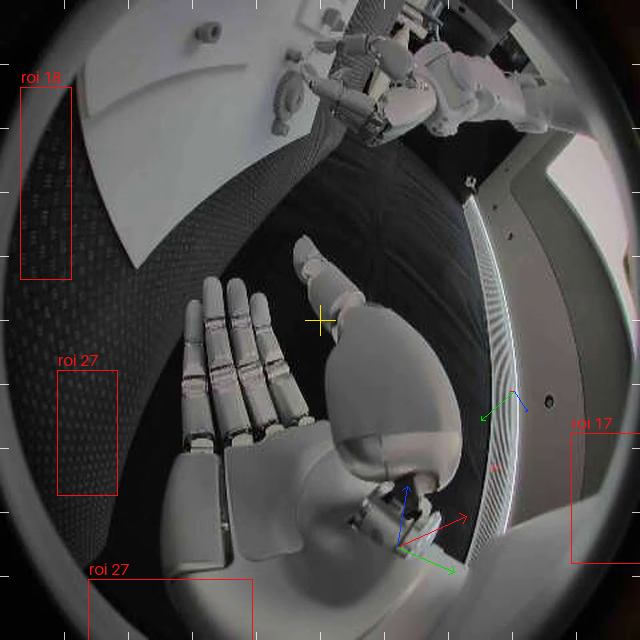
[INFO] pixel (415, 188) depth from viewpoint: 156.3 centimetres.
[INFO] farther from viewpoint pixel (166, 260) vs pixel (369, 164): Pixel (369, 164).
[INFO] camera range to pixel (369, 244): 98.9 centimetres.
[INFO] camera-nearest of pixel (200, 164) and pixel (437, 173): Pixel (200, 164).
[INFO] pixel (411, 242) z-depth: 114.6 centimetres.
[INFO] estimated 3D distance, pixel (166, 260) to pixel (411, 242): 137.0 centimetres.
